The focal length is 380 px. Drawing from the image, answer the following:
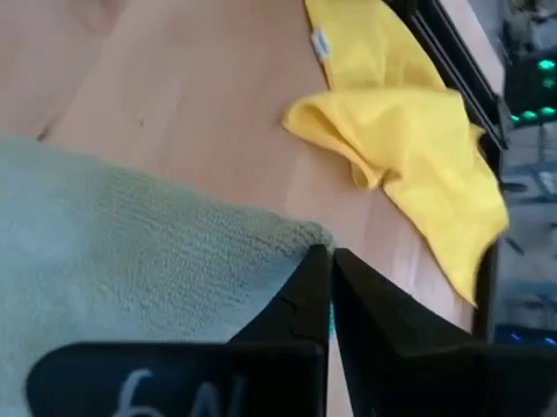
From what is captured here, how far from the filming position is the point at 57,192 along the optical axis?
0.474 feet

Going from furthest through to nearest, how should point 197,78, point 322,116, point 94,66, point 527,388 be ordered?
point 322,116 → point 197,78 → point 94,66 → point 527,388

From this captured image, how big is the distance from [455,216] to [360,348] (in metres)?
0.390

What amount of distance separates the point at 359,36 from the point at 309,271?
0.903ft

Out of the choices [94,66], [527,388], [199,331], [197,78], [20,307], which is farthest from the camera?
[197,78]

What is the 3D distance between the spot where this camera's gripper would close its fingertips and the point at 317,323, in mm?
45

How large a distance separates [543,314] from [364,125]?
3.169 metres

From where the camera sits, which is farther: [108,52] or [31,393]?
[108,52]

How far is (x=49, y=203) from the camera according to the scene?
144 mm

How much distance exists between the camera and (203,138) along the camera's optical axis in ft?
0.707

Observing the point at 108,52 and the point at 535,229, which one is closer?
the point at 108,52

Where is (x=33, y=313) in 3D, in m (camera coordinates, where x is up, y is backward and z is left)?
(-0.039, -0.141, 0.091)

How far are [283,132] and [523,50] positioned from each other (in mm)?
4366

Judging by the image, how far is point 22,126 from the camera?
0.157 m

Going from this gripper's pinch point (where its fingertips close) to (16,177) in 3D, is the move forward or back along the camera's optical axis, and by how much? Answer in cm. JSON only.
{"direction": "forward", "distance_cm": 3.8}

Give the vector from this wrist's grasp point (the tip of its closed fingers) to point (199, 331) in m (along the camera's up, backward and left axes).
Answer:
(-0.020, -0.009, 0.038)

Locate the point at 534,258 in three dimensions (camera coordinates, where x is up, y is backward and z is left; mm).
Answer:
(-433, -3169, -2199)

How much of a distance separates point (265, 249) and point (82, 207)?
3.01 inches

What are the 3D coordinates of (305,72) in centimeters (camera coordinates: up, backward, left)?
(10.1, -27.8, -2.0)

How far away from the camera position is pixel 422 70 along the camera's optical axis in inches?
13.90

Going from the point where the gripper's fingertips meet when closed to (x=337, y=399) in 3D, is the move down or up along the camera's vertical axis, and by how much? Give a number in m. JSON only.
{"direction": "down", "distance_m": 0.119}

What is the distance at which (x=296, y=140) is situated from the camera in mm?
266

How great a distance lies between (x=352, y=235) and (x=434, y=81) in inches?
7.11

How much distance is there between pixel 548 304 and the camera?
2697 mm

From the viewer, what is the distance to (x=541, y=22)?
3577 mm

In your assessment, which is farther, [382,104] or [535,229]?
[535,229]

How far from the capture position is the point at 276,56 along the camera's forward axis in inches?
10.22
